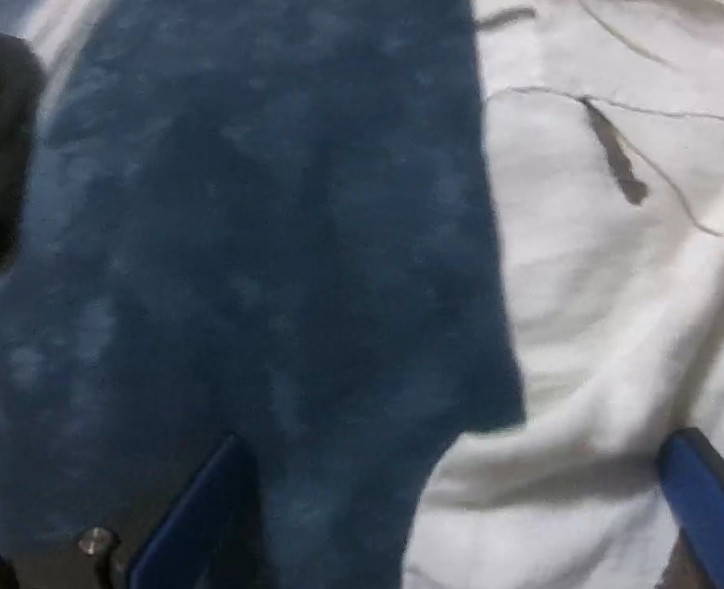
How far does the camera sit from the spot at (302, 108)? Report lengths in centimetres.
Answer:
14.5 cm.
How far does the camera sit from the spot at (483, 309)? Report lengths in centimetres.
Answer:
10.8 cm.
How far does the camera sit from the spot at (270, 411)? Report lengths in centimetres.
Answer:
11.3 cm.
